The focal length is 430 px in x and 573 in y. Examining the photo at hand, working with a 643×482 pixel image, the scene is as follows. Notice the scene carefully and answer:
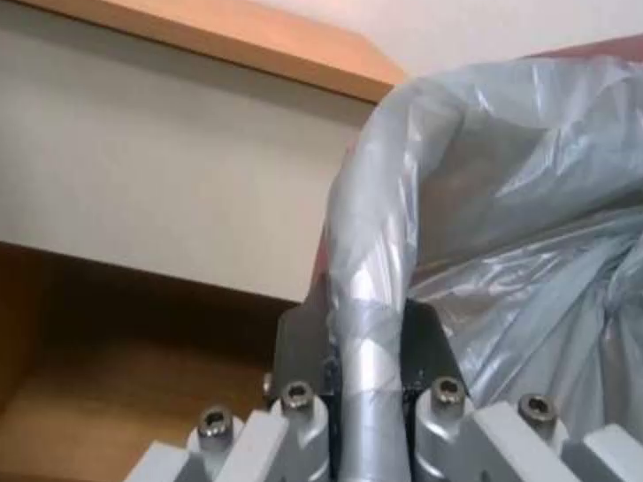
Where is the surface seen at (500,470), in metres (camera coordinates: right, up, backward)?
(0.031, -0.030, -0.074)

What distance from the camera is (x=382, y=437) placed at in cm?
9.3

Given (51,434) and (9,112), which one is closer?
(9,112)

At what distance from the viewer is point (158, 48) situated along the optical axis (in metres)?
0.331

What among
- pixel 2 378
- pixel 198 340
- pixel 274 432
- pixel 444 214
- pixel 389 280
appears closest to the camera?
pixel 274 432

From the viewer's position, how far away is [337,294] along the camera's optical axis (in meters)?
0.114

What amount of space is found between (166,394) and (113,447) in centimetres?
9.2

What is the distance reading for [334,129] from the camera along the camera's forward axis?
0.361m

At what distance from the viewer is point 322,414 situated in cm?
9.4

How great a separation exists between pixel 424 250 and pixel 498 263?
2.8cm

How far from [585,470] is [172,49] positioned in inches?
13.08

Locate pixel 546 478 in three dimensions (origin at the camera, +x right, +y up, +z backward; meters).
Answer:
(0.036, -0.029, -0.068)

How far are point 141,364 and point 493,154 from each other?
588mm

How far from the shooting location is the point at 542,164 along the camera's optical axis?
0.146 m

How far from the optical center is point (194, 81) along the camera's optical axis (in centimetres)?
34.2

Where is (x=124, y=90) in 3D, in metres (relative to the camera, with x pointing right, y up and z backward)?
(-0.155, 0.088, -0.341)

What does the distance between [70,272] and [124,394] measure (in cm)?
18.1

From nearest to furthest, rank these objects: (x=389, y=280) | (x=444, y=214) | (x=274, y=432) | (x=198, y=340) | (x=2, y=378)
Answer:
(x=274, y=432), (x=389, y=280), (x=444, y=214), (x=2, y=378), (x=198, y=340)

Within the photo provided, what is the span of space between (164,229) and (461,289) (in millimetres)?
287

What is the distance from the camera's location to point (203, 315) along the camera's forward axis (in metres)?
0.725

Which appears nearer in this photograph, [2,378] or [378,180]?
[378,180]

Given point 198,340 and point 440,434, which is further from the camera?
point 198,340

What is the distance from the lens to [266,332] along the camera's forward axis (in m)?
0.731
